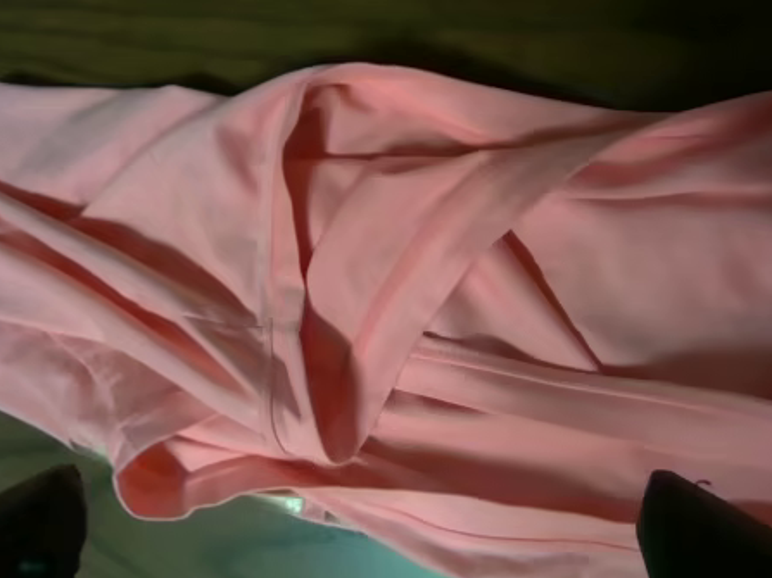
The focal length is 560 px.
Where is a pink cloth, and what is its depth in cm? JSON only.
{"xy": [427, 299], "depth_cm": 20.3}
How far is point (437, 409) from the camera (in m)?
0.207
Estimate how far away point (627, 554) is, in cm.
17.8
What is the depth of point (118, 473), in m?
0.242
